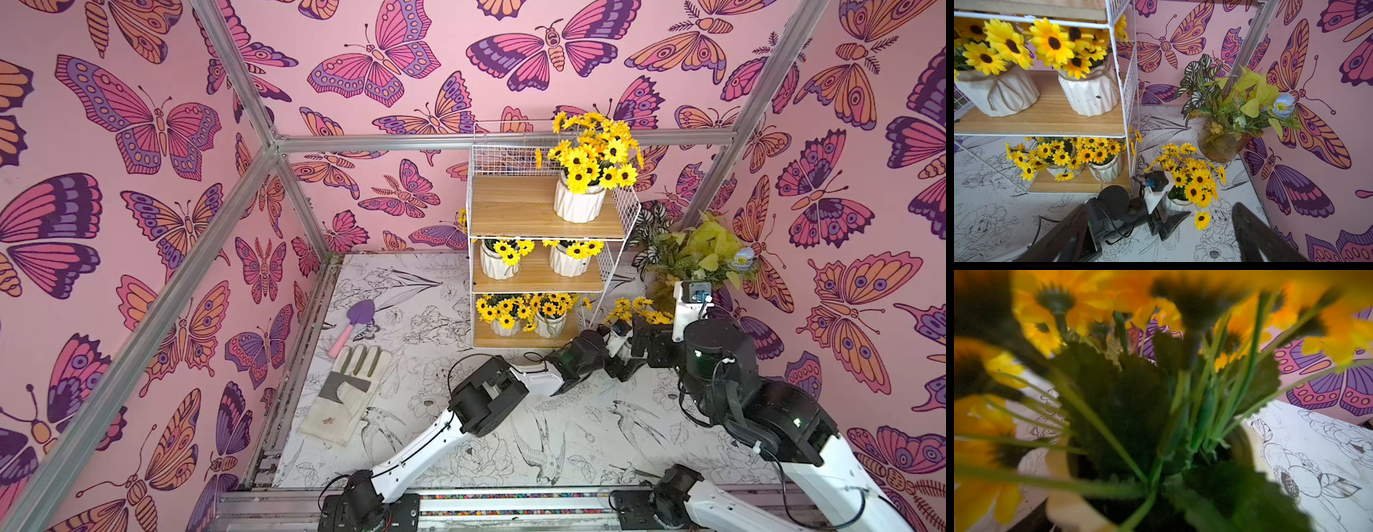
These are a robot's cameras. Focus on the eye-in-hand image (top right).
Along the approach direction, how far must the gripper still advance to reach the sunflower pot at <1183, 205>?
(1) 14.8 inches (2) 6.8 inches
(2) 6.8 inches
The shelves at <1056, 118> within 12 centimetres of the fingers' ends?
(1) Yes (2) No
(2) No
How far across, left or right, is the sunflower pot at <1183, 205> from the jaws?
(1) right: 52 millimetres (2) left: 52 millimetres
(1) right: 52 millimetres
